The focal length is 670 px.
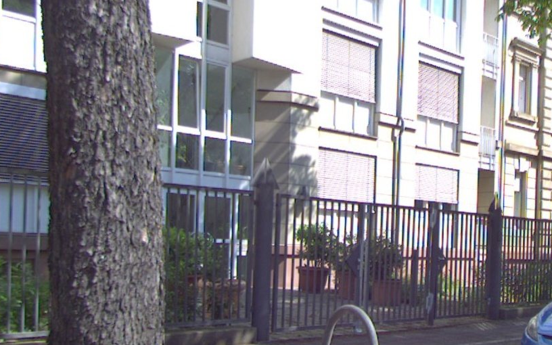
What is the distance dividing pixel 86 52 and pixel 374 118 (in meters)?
15.9

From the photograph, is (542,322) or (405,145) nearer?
(542,322)

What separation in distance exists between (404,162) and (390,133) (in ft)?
3.19

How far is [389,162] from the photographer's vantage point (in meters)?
19.0

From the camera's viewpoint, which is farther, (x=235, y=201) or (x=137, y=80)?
(x=235, y=201)

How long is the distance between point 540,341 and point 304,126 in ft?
36.9

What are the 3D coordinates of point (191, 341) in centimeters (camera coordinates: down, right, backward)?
(198, -103, -822)

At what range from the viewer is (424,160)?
19.9 meters

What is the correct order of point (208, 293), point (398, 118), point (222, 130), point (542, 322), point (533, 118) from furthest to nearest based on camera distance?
point (533, 118)
point (398, 118)
point (222, 130)
point (208, 293)
point (542, 322)

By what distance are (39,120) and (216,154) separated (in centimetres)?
519

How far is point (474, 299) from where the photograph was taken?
1190 cm

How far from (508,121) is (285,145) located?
975 centimetres

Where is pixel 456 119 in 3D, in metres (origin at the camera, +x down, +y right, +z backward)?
(-1.63, 5.73, -21.09)

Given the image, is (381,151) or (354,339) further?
(381,151)

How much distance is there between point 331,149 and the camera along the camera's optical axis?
17829 mm

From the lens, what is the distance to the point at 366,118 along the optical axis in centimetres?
1883

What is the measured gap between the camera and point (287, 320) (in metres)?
10.8

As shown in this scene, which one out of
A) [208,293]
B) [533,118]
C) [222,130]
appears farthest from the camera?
[533,118]

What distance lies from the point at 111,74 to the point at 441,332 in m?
7.98

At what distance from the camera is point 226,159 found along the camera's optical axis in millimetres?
16441

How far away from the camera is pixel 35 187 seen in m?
13.3

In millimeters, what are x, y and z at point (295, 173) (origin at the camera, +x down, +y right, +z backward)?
(33, 522, -16976)

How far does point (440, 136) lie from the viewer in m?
20.7
